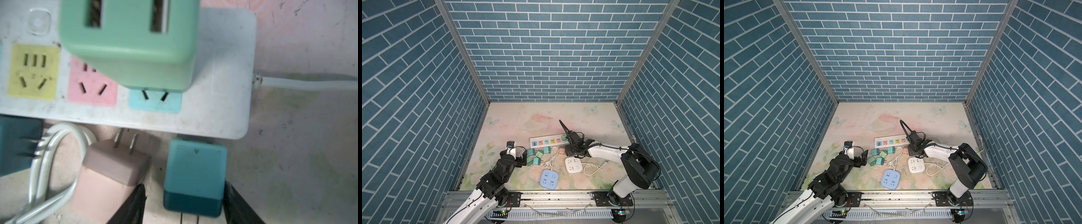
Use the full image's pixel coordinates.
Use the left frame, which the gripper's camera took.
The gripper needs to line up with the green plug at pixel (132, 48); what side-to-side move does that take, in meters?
Left 0.013 m.
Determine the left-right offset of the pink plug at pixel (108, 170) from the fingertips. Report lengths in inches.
Left 1.9 in.
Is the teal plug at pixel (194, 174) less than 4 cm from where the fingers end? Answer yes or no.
Yes.
